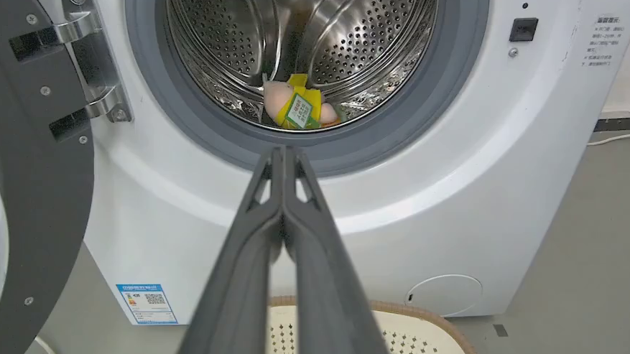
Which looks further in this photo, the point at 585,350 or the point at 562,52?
the point at 585,350

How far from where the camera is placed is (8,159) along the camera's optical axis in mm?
258

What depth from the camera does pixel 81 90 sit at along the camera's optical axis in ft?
0.967

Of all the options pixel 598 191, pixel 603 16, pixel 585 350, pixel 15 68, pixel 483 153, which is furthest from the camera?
pixel 598 191

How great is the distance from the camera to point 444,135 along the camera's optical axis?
0.399 metres

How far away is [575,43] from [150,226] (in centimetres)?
50.0

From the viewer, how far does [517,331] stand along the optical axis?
2.005 feet

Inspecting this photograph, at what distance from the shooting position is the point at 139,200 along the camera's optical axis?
1.358ft

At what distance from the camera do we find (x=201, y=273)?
19.79 inches

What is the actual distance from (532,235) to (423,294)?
6.82 inches

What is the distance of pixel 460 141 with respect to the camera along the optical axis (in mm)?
403

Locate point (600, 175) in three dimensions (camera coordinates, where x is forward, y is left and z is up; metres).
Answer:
(0.885, -0.694, 0.004)

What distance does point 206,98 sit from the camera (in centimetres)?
42.0

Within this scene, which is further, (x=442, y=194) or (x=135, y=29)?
(x=442, y=194)

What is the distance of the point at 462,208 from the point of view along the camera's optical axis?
1.449 feet

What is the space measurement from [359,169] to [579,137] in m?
0.235

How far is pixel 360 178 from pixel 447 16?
0.658 ft

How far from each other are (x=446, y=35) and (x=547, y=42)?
0.094m

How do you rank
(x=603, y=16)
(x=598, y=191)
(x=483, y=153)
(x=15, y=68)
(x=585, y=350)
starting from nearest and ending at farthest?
(x=15, y=68), (x=603, y=16), (x=483, y=153), (x=585, y=350), (x=598, y=191)

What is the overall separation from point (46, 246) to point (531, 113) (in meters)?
0.490

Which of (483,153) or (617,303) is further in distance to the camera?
(617,303)

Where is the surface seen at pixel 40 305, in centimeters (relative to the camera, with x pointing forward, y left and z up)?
(32.4, 26.1, -12.3)

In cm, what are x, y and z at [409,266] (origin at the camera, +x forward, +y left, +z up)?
(50.9, -12.8, -12.3)
